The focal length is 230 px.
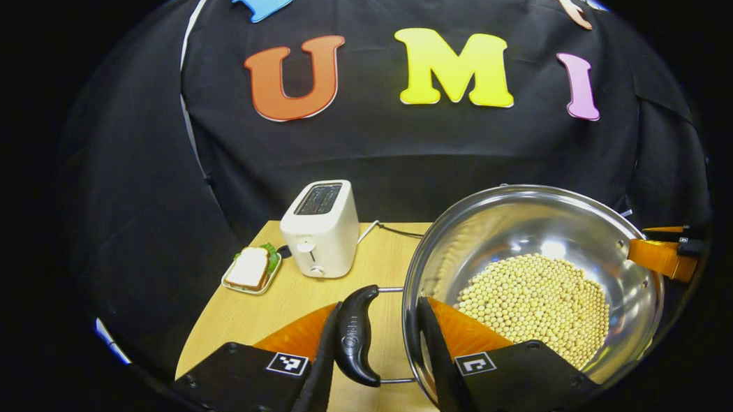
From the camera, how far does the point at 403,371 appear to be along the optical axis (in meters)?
0.25

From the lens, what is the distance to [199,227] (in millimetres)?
608

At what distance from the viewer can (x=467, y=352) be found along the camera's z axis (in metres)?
0.07

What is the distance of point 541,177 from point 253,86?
38.67 inches

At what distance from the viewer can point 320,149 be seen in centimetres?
63.9

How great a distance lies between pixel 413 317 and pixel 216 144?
80.0 centimetres

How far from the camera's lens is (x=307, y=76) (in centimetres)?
52.1

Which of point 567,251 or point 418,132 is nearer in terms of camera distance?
point 567,251

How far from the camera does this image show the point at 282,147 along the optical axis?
0.63m

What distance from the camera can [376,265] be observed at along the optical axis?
19.00 inches

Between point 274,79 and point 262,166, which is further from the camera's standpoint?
point 262,166

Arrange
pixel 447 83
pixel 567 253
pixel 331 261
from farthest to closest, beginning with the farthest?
pixel 447 83 > pixel 331 261 > pixel 567 253

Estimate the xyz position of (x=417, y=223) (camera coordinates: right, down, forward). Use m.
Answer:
(0.138, 0.056, 0.598)

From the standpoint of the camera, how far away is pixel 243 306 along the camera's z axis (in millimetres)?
385

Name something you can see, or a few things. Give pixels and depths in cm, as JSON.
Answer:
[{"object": "pot", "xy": [534, 282], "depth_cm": 17.1}, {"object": "tabletop", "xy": [279, 303], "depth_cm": 39.7}]

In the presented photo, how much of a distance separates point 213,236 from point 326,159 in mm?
509

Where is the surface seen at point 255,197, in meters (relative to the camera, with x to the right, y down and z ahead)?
(-0.388, -0.035, 0.714)

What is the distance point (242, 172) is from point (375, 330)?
2.178ft
